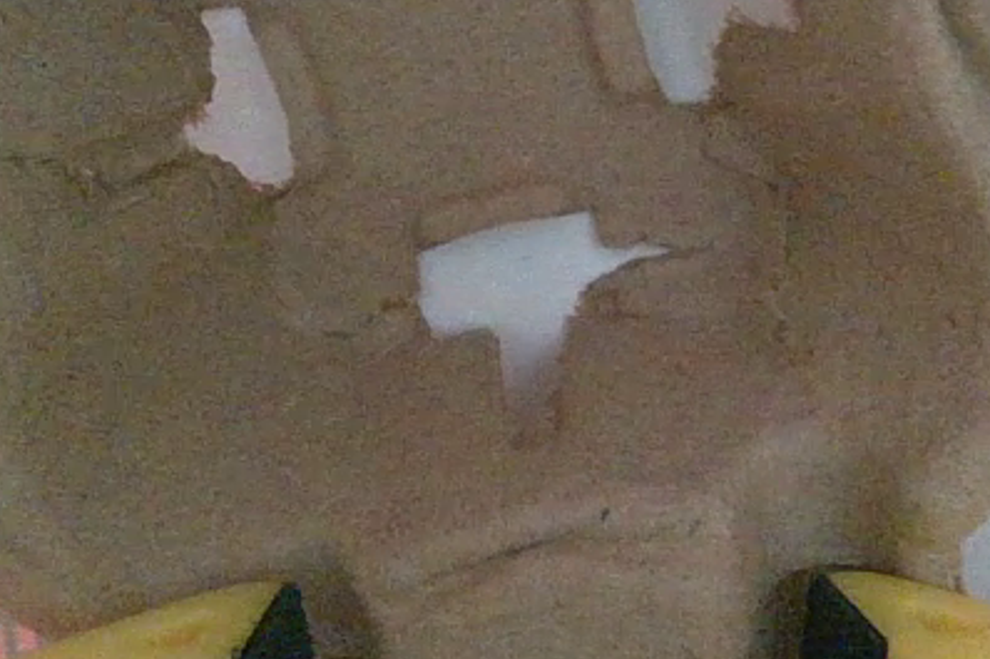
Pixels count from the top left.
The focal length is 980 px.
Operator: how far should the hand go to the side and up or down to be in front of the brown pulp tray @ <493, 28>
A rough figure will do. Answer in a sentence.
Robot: To line the gripper up with the brown pulp tray @ <493, 28>, it should move 0 inches left and 2 inches up.
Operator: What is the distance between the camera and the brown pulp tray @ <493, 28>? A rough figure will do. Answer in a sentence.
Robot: The camera is separated from the brown pulp tray @ <493, 28> by 4 inches.
